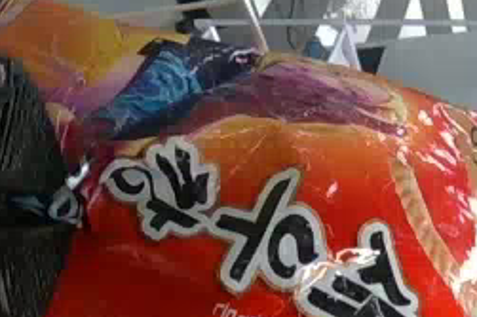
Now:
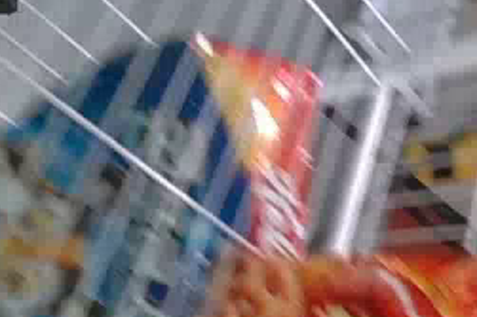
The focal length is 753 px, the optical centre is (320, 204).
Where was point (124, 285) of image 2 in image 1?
out of view
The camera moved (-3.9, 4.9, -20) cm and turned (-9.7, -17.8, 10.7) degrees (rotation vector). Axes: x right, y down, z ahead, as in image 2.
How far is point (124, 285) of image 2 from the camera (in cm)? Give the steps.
Same point in image 1: out of view, so can't triangulate
Depth by eye ≈ 42.7 cm
